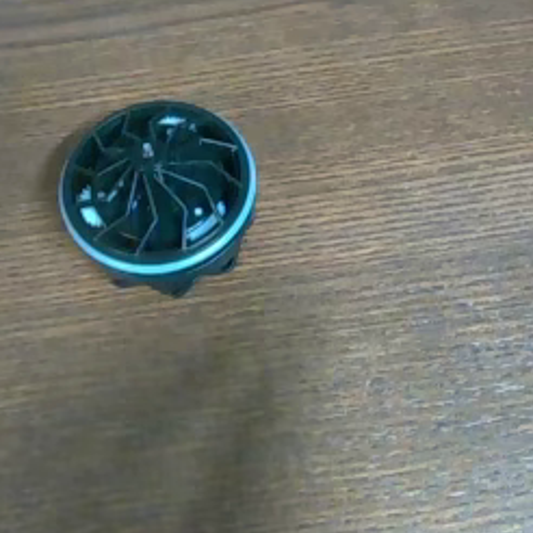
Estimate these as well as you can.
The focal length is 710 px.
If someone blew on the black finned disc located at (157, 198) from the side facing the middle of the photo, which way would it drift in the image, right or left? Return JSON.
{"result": "left"}
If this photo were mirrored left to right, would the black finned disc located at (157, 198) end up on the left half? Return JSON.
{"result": "no"}
